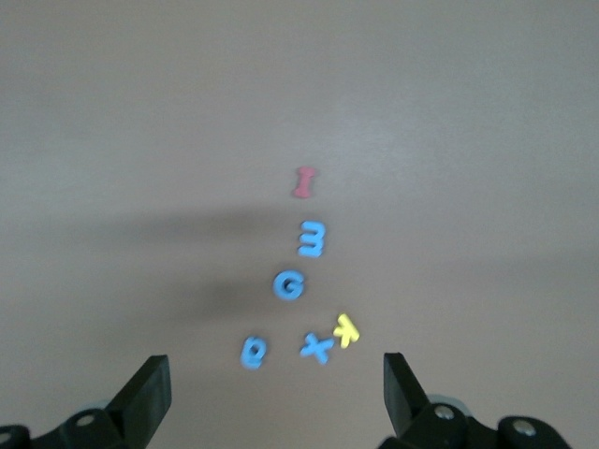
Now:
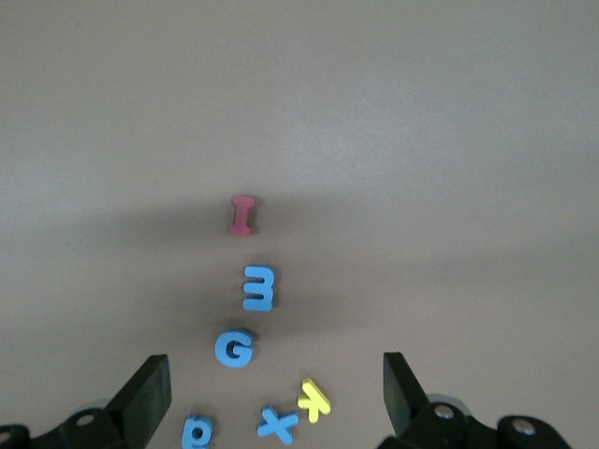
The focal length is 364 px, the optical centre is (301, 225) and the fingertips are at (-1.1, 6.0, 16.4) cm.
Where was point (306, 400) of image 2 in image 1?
[340, 330]
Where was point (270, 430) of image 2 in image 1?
[311, 352]
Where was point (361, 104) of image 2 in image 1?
[400, 104]
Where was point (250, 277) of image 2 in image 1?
[305, 230]
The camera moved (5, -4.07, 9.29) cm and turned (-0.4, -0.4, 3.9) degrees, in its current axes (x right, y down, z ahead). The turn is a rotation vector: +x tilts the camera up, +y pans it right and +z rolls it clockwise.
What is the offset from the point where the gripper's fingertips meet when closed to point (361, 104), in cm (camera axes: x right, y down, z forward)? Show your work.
Match in image 1: (400, 104)
Lens distortion: small
Corrected for the turn = (400, 104) rotated by (0.4, 0.4, -3.9) degrees = (394, 94)
Shift in x = 394 - 361 = 33 px
Pixels from centre = 394 - 301 = 93 px
Depth = (focal length * move right - pixels from centre * move ahead) / shift = (364 * 5 - 93 * 9.29) / 33 = (1820 - 863.97) / 33 = 956.03 / 33 = 29.0 cm
Right of the camera: about 4.8 cm
Down from the camera: about -9.8 cm
Offset = (right, down, depth) - fingertips = (4.8, -9.8, 29.0) - (-1.1, 6.0, 16.4) = (5.9, -15.8, 12.6) cm
Between the fingers? no
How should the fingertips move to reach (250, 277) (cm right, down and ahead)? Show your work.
Match in image 1: (305, 230)
Lens distortion: small
Corrected for the turn = (305, 230) rotated by (0.4, 0.4, -3.9) degrees = (308, 227)
Shift in x = 308 - 250 = 58 px
Pixels from centre = 308 - 301 = 7 px
Depth = (focal length * move right - pixels from centre * move ahead) / shift = (364 * 5 - 7 * 9.29) / 58 = (1820 - 65.03) / 58 = 1754.97 / 58 = 30.3 cm
Right of the camera = (x - centre x) * depth / focal length = (250 - 301) * 30.3 / 364 = -4.2 cm
Down from the camera = (y - centre y) * depth / focal length = (277 - 225) * 30.3 / 364 = 4.3 cm
Offset = (right, down, depth) - fingertips = (-4.2, 4.3, 30.3) - (-1.1, 6.0, 16.4) = (-3.1, -1.7, 13.9) cm
Between the fingers? no
